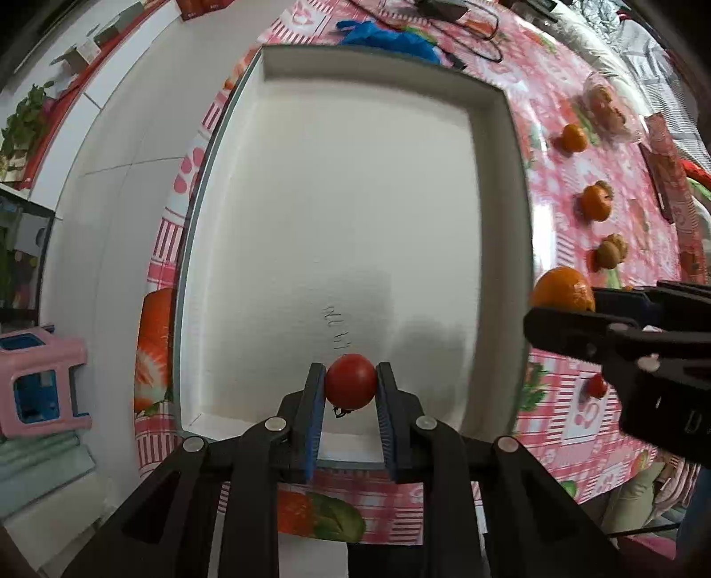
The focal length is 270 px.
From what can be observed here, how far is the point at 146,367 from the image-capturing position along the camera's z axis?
13.7 centimetres

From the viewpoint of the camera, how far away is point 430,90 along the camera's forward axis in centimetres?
18.0

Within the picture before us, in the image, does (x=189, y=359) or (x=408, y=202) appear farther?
(x=408, y=202)

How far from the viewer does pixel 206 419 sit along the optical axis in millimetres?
154

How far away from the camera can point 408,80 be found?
17.3cm

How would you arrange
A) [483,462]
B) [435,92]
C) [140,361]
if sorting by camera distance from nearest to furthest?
[483,462] < [140,361] < [435,92]

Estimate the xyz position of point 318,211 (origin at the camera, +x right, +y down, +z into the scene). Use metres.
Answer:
(-0.020, -0.060, 0.172)

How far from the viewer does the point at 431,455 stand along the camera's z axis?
0.067 m

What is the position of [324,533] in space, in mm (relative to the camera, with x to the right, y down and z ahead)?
(-20, 182, 159)

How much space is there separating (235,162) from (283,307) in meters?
0.115

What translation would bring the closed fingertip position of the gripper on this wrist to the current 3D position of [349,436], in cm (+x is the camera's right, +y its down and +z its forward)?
(0.0, 5.3, 3.5)

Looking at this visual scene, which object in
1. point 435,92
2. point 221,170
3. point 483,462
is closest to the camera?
point 483,462

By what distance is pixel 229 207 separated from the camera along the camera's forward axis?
0.555 ft

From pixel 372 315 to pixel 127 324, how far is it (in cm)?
22.4

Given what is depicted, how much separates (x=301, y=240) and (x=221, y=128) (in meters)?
0.097

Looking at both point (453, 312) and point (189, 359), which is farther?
point (453, 312)

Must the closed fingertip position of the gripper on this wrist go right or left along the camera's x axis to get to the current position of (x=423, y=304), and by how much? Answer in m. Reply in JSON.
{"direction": "right", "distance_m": 0.049}

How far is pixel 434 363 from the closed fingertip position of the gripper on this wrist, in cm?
7.1

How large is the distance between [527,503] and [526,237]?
0.161 meters

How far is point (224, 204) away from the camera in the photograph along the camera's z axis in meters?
0.169

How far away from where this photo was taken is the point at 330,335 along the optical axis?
168 mm

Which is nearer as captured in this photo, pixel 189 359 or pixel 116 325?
pixel 189 359

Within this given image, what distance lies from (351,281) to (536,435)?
20.6 cm

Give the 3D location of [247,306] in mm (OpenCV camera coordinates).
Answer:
(-65, 2, 167)

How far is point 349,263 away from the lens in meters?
0.172

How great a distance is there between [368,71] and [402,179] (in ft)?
0.362

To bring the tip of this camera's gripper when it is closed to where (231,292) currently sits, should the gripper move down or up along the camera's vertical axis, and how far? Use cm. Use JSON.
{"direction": "up", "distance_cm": 4.1}
